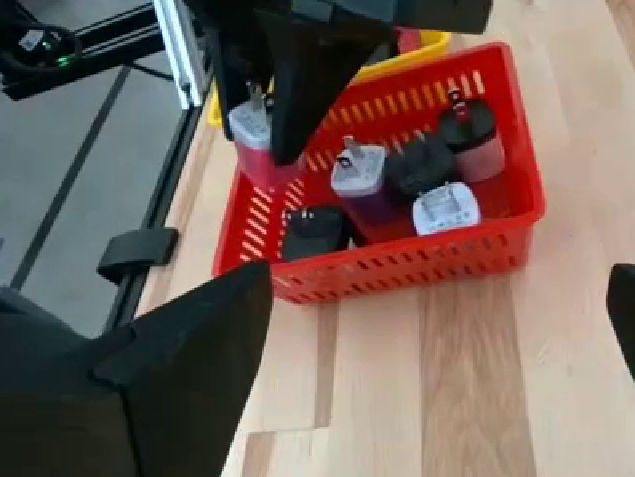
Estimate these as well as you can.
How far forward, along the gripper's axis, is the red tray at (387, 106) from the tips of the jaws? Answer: 19.8 centimeters forward.
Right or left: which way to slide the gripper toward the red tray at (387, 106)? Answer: Left, judging by the image.
